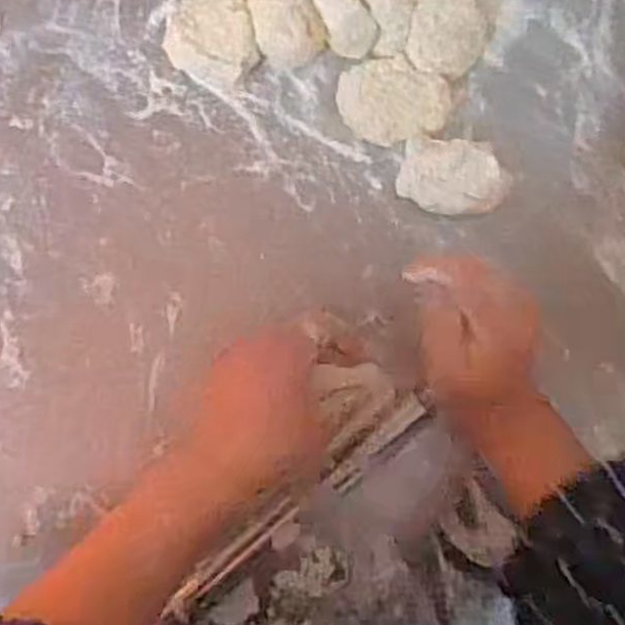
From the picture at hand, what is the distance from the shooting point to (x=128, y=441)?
0.500m

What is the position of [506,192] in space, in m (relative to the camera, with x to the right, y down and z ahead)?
(0.129, -0.080, 0.517)

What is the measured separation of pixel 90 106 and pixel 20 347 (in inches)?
6.18

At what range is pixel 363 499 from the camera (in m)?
0.518

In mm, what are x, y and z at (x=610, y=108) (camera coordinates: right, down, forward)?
(205, -141, 531)

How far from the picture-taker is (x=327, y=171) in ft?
1.686

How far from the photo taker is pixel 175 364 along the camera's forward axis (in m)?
0.506

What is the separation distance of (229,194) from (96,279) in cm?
9.8

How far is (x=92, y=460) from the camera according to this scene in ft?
1.634

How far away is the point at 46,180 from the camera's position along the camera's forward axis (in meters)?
0.502

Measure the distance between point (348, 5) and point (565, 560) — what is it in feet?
1.114

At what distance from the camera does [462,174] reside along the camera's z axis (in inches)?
19.75

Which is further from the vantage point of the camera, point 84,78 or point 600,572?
point 84,78

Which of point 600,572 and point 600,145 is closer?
point 600,572

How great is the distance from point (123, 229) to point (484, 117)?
0.250 meters

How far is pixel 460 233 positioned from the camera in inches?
20.51

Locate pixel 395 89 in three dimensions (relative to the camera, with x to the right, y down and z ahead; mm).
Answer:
(54, -145, 500)

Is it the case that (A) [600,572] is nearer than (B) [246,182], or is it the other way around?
(A) [600,572]

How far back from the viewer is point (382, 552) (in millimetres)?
516

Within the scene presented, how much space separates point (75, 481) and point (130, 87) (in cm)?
24.7

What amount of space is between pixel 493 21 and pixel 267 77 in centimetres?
16.1
